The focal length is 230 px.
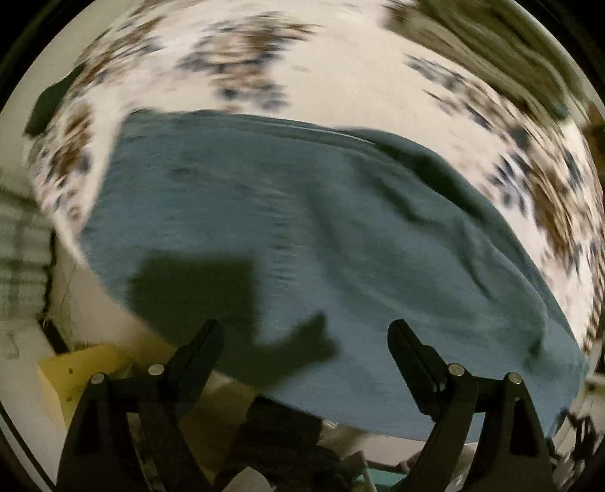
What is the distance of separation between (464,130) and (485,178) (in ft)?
0.217

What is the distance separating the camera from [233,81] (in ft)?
0.643

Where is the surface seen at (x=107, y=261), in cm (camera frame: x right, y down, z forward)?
(-19.4, 0.4, 16.7)

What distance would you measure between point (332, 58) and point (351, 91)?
0.061 meters

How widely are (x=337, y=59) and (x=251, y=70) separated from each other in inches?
4.05

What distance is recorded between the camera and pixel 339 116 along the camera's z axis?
0.196m

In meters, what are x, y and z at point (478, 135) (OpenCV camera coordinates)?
(0.233, -0.163, 0.212)

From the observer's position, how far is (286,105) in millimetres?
197

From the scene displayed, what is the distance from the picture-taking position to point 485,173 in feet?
0.707

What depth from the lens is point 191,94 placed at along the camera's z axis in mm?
191

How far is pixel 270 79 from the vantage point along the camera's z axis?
197mm

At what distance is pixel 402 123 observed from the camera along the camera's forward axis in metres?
0.201

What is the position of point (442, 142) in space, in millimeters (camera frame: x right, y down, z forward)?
(158, -130, 207)

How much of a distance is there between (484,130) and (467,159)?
75mm

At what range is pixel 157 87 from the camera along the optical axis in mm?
181

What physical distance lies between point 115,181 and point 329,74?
10.15 inches

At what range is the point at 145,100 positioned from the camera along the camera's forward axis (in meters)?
0.180
